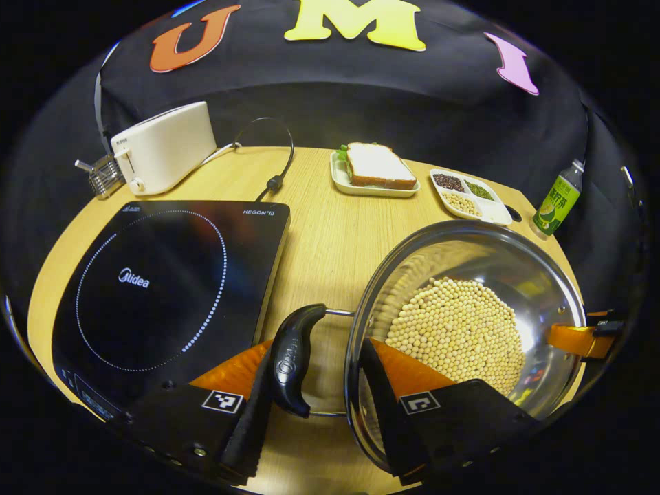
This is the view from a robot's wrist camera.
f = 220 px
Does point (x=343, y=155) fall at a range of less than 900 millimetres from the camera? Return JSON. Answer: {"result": true}
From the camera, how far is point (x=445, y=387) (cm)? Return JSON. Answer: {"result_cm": 6.5}
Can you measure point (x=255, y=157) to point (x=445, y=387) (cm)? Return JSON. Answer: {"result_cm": 49.9}
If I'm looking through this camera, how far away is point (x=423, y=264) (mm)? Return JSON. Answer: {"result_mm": 185}
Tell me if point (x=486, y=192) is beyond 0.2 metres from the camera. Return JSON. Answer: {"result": true}
